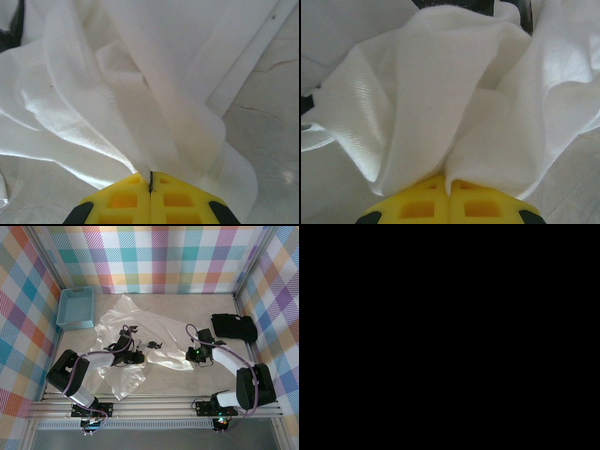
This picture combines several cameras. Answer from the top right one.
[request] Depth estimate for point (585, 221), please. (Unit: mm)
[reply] roughly 221 mm
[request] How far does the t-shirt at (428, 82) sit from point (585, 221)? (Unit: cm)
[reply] roughly 22.9 cm
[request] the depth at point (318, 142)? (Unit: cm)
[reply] roughly 8.7 cm
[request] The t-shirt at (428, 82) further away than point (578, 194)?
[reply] no
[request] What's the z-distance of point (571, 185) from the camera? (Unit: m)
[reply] roughly 0.201 m
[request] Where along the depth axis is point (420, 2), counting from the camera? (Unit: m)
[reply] roughly 0.107 m
